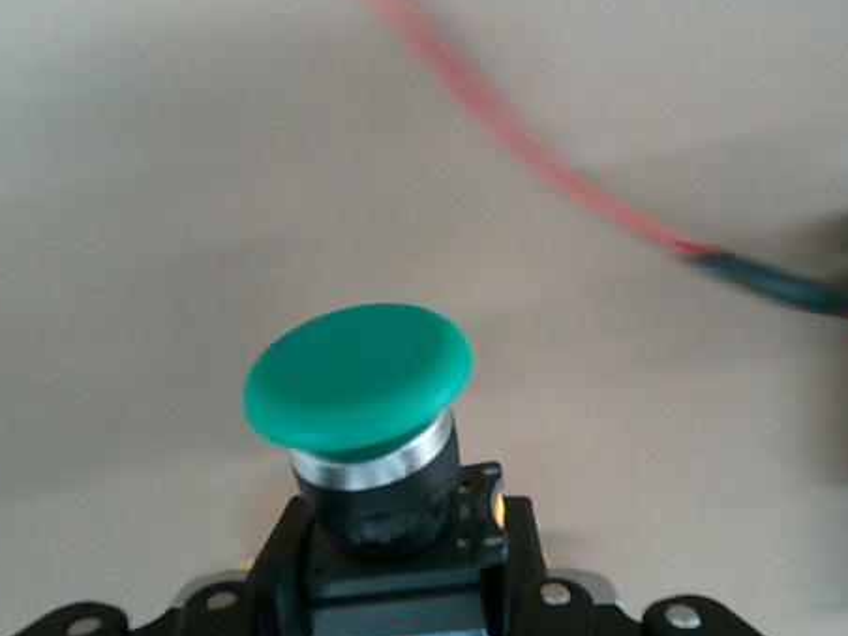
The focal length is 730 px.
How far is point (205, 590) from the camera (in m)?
0.12
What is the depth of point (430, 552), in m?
0.13
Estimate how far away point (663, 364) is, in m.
0.26
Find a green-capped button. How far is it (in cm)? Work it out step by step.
Location: (361, 376)
Edges: (247, 410), (467, 347)
Apparent size = √((467 − 247)² + (410 − 347)²) = 229 px
True size ≈ 3.7 cm
Distance = focal length × true size ÷ apparent size = 730 × 3.7 ÷ 229 = 11.8 cm
